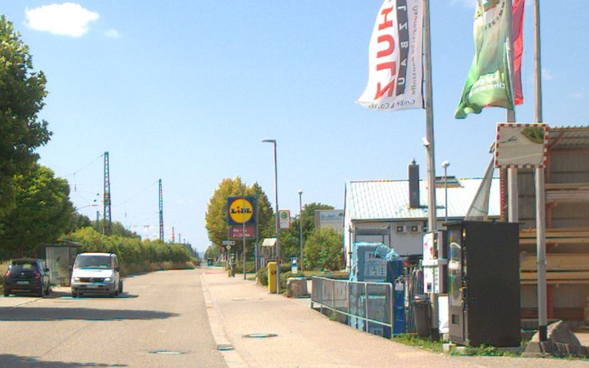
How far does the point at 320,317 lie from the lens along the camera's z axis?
100ft

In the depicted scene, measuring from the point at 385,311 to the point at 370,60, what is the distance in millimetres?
4841

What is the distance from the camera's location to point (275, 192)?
47.5 m

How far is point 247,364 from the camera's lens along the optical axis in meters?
17.2

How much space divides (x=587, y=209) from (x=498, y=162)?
62.8ft

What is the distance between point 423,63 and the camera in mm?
20364

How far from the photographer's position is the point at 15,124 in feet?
106

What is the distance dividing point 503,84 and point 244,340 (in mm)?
7257

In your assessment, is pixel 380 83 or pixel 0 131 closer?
pixel 380 83

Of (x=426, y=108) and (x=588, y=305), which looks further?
(x=588, y=305)

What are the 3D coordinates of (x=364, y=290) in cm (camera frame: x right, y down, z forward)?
(176, 259, 2787)

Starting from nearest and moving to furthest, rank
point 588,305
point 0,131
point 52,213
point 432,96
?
point 432,96 < point 0,131 < point 588,305 < point 52,213

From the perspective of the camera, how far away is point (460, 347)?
56.6 ft

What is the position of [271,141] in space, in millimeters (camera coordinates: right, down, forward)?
(-1010, -1749, 47573)

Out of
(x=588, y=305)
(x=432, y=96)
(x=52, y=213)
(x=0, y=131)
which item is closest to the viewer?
(x=432, y=96)

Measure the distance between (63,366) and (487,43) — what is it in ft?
28.9

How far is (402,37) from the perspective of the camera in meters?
20.8

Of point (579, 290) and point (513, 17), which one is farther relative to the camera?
point (579, 290)

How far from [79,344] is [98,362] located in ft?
12.1

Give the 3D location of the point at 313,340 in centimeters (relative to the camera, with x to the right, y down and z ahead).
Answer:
(37, 295, 2156)

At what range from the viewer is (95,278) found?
151 feet

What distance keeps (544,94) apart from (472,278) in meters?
4.61

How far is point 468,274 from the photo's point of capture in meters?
17.3
